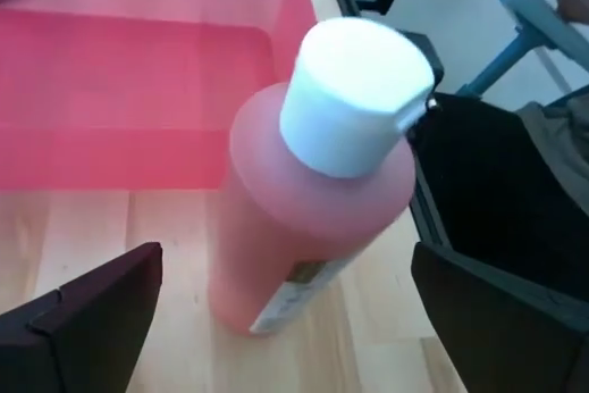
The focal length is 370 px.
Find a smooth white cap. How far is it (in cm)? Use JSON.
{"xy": [360, 88], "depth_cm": 6.8}
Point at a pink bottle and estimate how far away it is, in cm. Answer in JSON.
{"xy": [319, 183], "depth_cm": 8.5}
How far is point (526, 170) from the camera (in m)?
0.508
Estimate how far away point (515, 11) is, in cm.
57.4
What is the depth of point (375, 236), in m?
0.091
